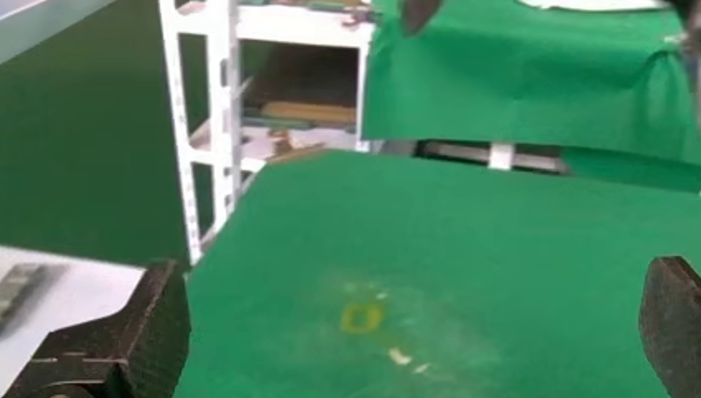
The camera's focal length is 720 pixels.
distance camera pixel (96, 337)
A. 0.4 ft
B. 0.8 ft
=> A
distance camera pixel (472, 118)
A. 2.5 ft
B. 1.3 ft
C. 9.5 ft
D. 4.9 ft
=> D
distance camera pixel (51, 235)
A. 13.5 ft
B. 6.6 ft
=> B
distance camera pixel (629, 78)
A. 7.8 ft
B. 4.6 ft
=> B
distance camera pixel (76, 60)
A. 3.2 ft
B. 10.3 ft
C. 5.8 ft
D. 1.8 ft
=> B
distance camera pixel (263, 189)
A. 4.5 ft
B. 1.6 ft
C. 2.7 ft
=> C
